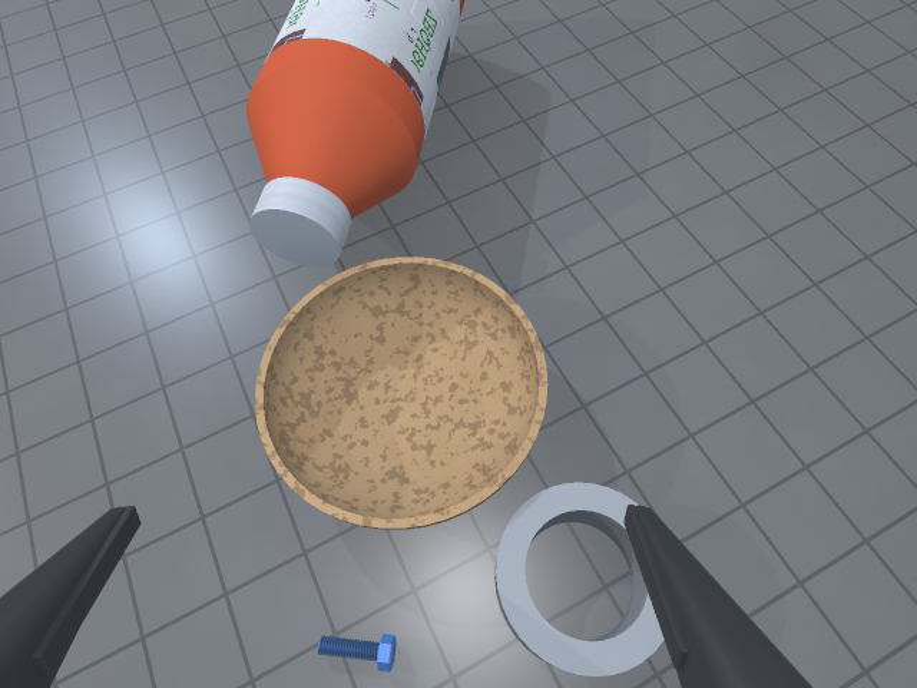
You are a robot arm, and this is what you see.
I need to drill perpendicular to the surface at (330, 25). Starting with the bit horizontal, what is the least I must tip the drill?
89 degrees
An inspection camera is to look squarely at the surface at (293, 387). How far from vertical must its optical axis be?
50 degrees
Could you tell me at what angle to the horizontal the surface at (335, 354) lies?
34 degrees
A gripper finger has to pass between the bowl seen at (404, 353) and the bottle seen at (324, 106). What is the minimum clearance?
0.007 m
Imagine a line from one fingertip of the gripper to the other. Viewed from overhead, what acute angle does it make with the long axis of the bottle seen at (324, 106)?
79 degrees
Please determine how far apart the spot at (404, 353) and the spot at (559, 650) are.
0.101 m
